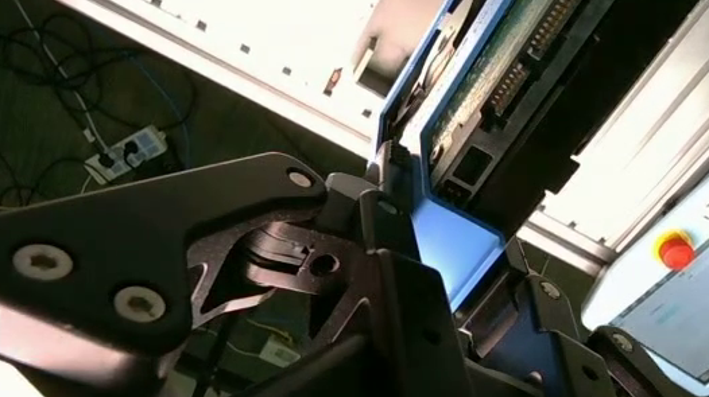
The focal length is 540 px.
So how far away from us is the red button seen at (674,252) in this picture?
Looks like 49.8 cm.
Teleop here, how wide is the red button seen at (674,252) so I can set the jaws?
Probably around 2.9 cm.
